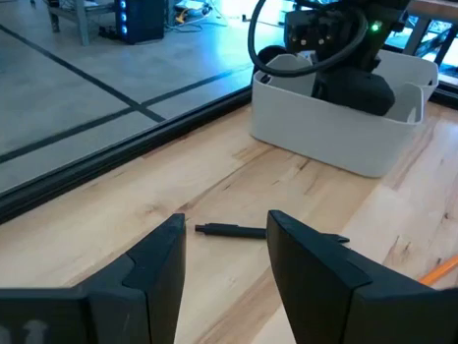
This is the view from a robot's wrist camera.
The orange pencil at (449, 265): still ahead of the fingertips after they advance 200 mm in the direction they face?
nope
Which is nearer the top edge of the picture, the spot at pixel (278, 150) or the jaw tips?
The spot at pixel (278, 150) is nearer the top of the picture than the jaw tips.
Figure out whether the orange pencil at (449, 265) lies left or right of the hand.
Right, that's it.
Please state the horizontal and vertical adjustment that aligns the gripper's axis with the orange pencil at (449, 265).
It's 219 mm to the right and 124 mm down.
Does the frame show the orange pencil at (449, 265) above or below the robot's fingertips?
In the frame, the orange pencil at (449, 265) is below the robot's fingertips.
